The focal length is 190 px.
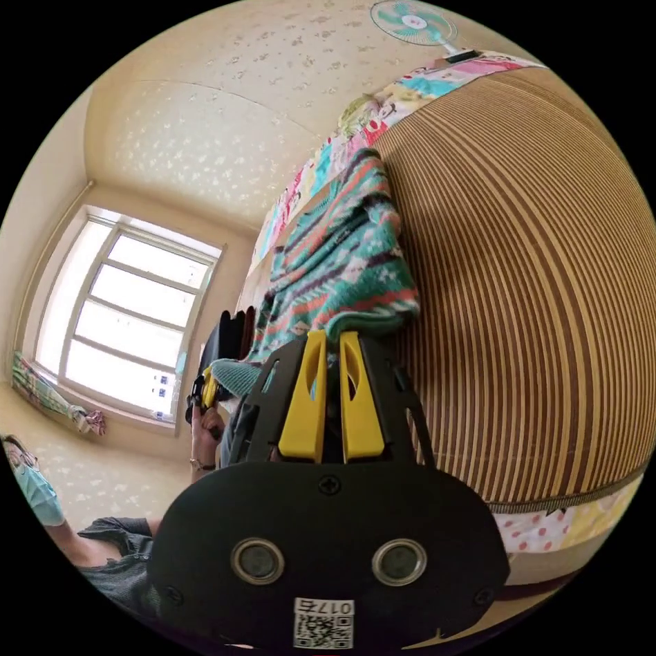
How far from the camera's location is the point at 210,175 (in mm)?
1330

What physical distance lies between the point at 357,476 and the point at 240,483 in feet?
0.109

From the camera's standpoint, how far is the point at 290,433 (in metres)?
0.063

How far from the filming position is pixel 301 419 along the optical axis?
0.223 feet

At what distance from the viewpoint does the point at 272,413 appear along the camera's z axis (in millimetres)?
69

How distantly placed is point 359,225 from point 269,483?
399mm

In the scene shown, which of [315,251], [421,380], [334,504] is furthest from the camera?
[315,251]

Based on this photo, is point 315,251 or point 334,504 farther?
point 315,251

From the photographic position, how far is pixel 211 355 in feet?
2.890

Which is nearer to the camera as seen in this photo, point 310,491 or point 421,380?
point 310,491

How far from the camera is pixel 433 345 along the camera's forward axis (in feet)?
0.679

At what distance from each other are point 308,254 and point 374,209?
0.200 metres

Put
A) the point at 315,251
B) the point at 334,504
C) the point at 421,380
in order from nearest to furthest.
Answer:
1. the point at 334,504
2. the point at 421,380
3. the point at 315,251

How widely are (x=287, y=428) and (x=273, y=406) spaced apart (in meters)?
0.012

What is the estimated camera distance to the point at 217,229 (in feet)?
6.355

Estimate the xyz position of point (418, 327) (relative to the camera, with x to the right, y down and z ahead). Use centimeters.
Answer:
(11.4, -0.1, 22.9)

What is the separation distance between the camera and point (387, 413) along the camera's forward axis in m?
0.068

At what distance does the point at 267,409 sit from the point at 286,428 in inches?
0.45

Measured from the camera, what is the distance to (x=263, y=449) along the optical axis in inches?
2.21

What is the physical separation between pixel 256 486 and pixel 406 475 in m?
0.043

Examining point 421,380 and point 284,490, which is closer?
point 284,490

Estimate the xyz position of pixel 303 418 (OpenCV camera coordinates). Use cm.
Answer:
(-0.9, 3.4, 6.8)

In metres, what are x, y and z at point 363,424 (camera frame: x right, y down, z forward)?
(0.013, 0.036, 0.066)
